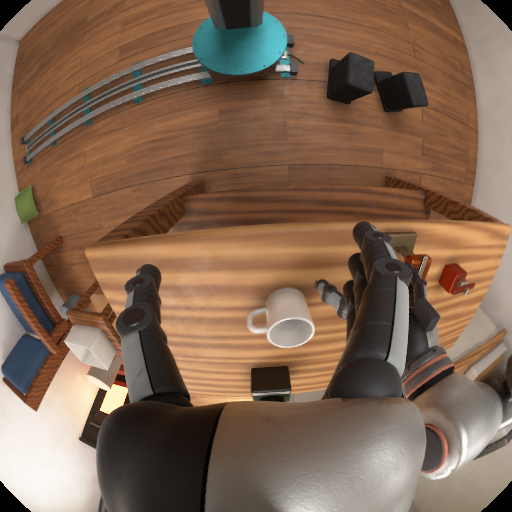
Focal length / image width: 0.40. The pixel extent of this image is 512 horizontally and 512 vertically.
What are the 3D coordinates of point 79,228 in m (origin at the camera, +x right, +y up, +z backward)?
(-1.436, 0.224, -1.227)

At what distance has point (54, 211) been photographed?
3.721ft

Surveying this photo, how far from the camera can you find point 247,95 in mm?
882

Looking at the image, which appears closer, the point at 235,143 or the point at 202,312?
the point at 202,312

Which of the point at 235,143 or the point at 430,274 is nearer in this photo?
the point at 430,274

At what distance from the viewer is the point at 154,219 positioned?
1.782 feet

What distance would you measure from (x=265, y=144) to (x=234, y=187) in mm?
308

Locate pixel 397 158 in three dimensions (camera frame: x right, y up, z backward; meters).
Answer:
(0.932, 0.642, -1.022)

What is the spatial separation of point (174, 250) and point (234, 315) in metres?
0.186

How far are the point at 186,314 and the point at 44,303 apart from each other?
1.674 meters

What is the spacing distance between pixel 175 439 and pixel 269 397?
1.806 ft

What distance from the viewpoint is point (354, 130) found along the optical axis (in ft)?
3.155

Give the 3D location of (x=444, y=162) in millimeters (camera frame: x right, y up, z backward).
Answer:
(1451, 720, -985)

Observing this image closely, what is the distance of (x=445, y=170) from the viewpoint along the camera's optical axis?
1.014 metres

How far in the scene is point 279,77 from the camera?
0.825 metres

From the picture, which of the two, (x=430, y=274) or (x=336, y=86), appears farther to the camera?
(x=336, y=86)

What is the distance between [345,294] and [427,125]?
1656mm

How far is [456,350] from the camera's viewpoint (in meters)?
0.798

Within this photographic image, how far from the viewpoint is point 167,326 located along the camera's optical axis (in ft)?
1.469

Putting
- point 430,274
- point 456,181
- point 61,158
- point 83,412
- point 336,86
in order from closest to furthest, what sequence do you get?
point 430,274
point 336,86
point 61,158
point 456,181
point 83,412

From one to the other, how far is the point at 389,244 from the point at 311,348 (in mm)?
478

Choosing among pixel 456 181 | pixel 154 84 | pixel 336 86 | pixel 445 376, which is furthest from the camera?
pixel 456 181

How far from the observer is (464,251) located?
35.5cm
